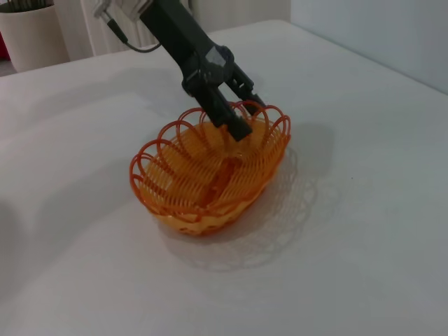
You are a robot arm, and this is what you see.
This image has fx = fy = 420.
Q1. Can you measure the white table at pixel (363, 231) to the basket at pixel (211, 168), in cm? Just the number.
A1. 14.5

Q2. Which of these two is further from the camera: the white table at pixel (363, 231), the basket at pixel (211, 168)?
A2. basket

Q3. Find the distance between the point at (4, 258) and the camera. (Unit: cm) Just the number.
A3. 34.6

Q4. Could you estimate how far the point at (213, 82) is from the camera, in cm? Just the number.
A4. 37.2

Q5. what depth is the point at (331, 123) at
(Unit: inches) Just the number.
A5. 19.1

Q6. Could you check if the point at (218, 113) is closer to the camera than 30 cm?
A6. No.

